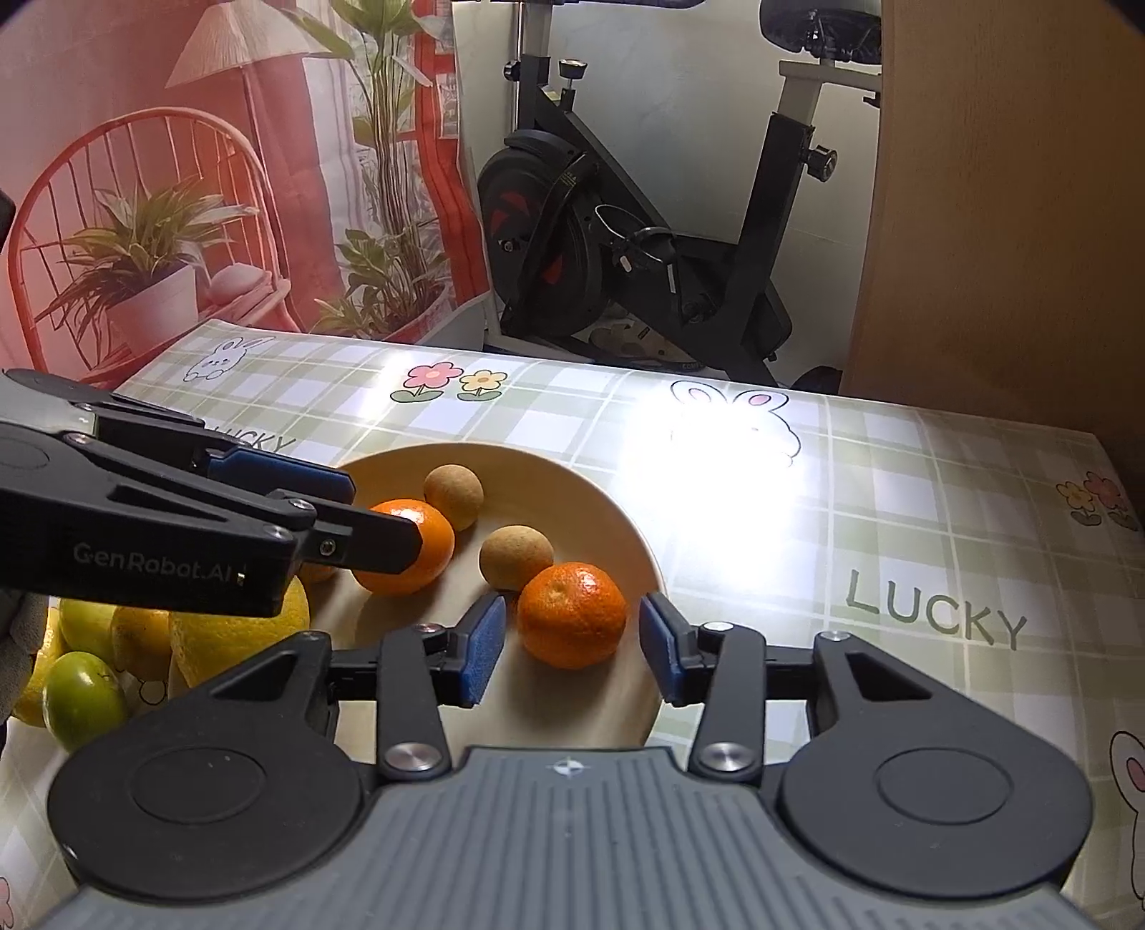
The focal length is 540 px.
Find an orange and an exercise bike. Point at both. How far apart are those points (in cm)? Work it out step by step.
Orange: at (570, 612), depth ≈ 16.2 cm
Exercise bike: at (574, 240), depth ≈ 99.7 cm
Difference across the image ≈ 50.5 cm
Depth difference = 99.7 - 16.2 = 83.5 cm
Total distance = √(difference across the image² + depth difference²) = √(50.5² + 83.5²) = 97.6 cm
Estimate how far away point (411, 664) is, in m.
0.081
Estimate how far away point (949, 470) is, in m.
0.234
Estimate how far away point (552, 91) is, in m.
0.848
